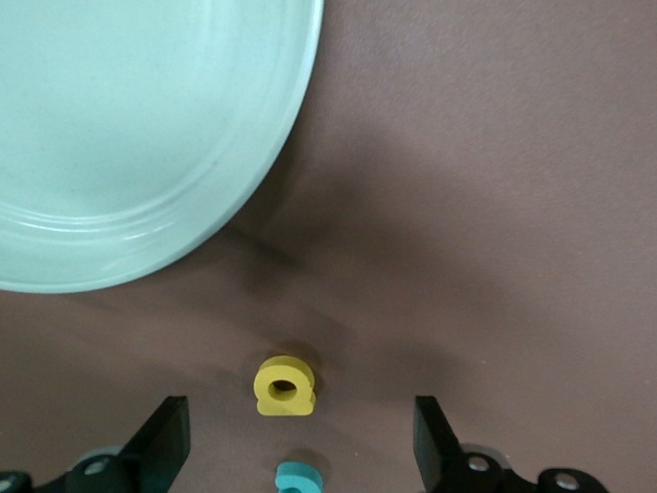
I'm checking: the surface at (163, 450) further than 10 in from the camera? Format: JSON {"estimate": false}
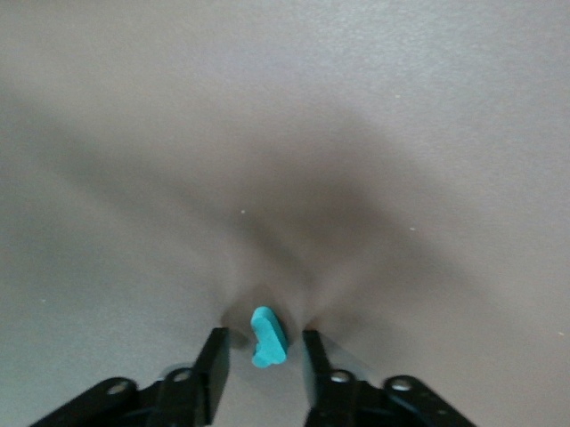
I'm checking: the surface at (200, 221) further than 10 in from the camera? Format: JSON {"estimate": false}
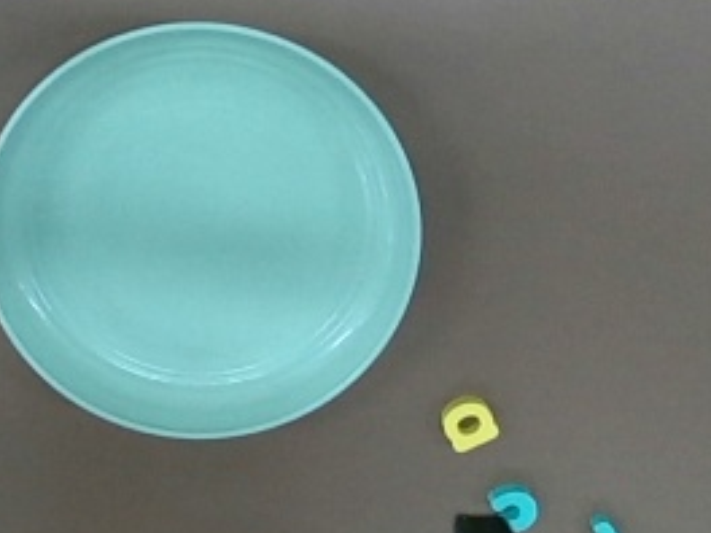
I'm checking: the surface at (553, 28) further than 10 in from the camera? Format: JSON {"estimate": true}
